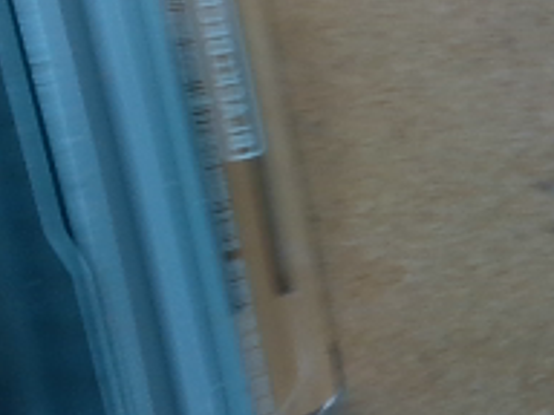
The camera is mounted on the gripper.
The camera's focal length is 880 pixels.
> Estimate the distance between the camera and pixel [333, 246].
(a) 18.6 inches
(b) 12.5 inches
(b)
> Calculate the distance from pixel [214, 90] to pixel [477, 376].
(a) 2.5 inches
(b) 20.3 inches
(c) 10.1 inches
(d) 5.0 inches
(d)
> please estimate depth for pixel [119, 82]
(a) 10.5 inches
(b) 5.9 inches
(a)
> At what distance from the camera does pixel [471, 180] appear?
(a) 15.6 inches
(b) 10.8 inches
(b)
> What's the range from the camera to pixel [197, 64]?
(a) 6.0 inches
(b) 17.1 inches
(c) 10.1 inches
(c)
> If I'm looking through this camera, how far away is pixel [477, 376]?
(a) 6.7 inches
(b) 11.3 inches
(b)
> I need the actual distance from pixel [119, 82] to pixel [194, 157], not the on-screen one.
(a) 1.2 inches
(b) 0.6 inches
(c) 2.7 inches
(a)
